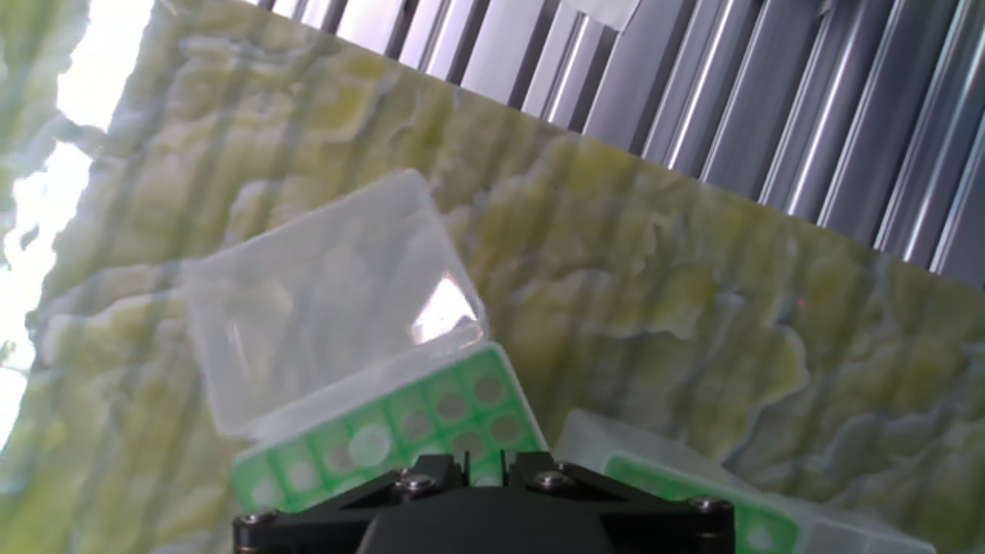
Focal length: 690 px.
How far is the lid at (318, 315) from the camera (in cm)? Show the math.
True span ≈ 16.5 cm
Edge pixels: (202, 368), (456, 253)
Span in pixels = √((456 - 202)² + (368 - 253)²) = 279 px
Distance = focal length × true span / span in pixels = 690 × 16.5 / 279 = 40.8 cm
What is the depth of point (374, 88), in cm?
41.8
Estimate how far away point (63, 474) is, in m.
0.411
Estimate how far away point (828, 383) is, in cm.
43.1
